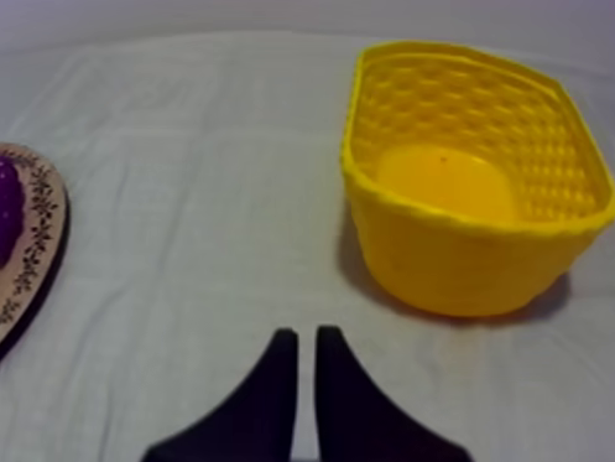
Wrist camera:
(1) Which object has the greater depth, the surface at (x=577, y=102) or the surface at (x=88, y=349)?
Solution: The surface at (x=577, y=102).
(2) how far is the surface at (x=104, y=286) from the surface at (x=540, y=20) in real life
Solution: About 63.2 cm.
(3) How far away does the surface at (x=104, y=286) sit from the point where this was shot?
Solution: About 31.7 cm.
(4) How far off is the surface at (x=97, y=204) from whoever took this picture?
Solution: About 37.3 cm.
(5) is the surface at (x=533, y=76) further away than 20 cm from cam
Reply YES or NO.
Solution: YES.
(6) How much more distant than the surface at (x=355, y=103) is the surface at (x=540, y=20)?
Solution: About 28.6 cm.
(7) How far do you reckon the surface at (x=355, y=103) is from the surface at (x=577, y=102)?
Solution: About 42.4 cm.
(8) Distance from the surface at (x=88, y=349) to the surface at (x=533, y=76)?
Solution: About 40.4 cm.
